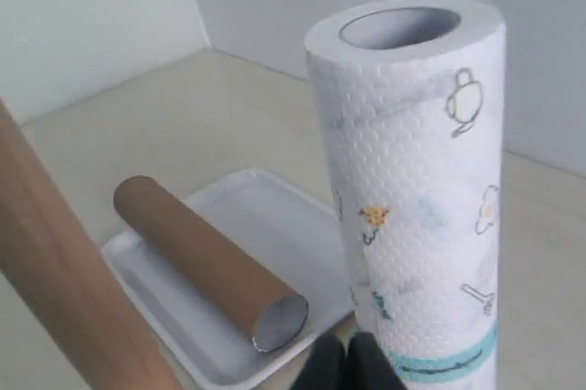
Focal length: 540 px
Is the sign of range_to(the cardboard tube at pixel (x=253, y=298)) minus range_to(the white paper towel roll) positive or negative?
positive
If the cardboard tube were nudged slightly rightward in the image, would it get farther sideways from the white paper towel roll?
no
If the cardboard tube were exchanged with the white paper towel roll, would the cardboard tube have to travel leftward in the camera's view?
no
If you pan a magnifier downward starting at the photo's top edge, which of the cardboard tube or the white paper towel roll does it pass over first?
the white paper towel roll
